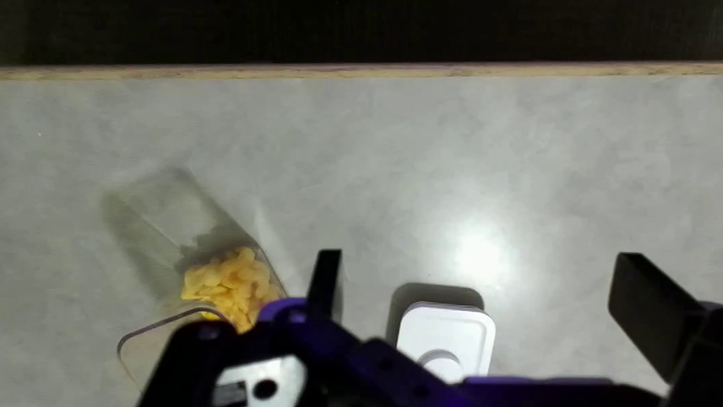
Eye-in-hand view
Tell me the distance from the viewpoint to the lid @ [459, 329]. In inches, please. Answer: The lid @ [459, 329] sits about 21.2 inches away.
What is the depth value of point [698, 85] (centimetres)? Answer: Roughly 48.4 centimetres.
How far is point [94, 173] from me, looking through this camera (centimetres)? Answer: It's roughly 53.0 centimetres from the lens.
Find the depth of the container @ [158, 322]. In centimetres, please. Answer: Around 56.1 centimetres.
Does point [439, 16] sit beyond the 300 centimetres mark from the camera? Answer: No.
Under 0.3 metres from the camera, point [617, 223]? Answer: No.
